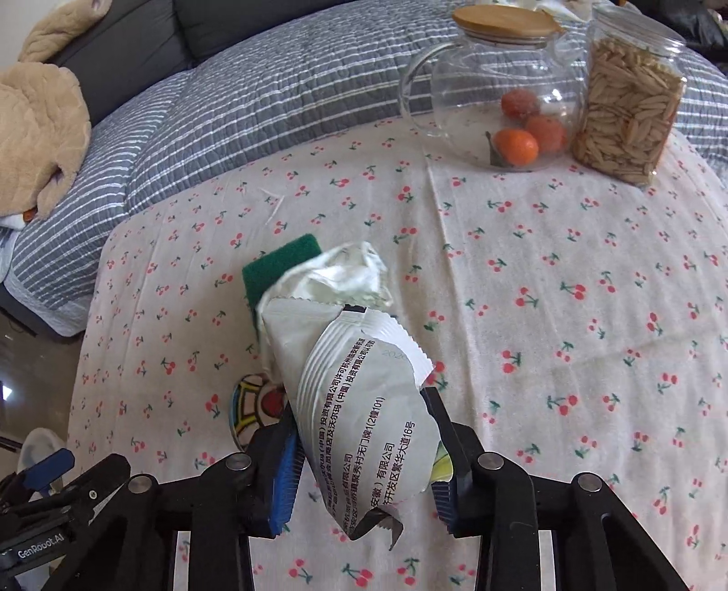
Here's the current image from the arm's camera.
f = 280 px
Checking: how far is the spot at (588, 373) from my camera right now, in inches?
approximately 5.6 inches
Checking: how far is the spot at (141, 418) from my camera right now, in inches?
approximately 7.8 inches
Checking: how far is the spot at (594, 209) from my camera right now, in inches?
approximately 7.3 inches
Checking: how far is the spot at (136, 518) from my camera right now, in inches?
approximately 1.8 inches
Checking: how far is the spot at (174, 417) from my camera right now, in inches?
approximately 7.6 inches
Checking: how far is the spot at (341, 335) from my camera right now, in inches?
approximately 3.8 inches
